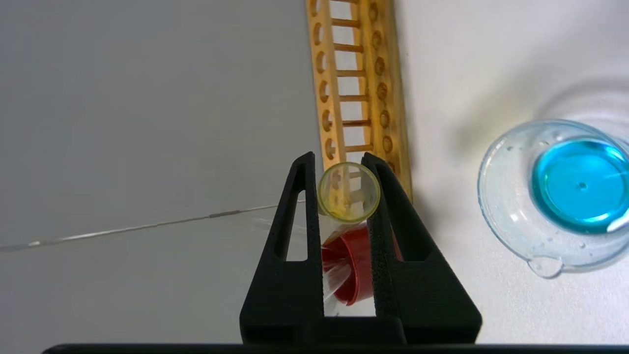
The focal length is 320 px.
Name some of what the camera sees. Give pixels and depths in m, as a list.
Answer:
- container (496, 196): 0.254 m

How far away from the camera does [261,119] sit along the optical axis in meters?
0.511

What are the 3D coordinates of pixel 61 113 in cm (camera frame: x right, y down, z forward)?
(-31.7, -7.8, 39.8)

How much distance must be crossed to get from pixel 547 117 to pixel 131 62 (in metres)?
0.475

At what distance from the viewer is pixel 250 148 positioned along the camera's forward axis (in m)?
0.504

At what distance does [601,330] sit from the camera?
0.674 feet

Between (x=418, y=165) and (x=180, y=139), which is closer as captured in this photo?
(x=418, y=165)

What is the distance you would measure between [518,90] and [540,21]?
1.81 inches

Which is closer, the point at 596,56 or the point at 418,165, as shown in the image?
the point at 596,56

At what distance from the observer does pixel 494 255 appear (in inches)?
10.60

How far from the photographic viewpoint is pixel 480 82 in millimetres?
262

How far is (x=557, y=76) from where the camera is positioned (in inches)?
8.28

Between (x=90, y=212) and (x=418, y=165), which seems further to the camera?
(x=90, y=212)

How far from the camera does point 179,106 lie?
0.458 meters

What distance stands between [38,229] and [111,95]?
0.628ft

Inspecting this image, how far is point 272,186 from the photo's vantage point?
520 millimetres

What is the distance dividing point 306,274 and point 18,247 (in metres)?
0.473

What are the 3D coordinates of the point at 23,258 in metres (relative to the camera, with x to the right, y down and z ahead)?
(-0.354, 0.104, 0.387)
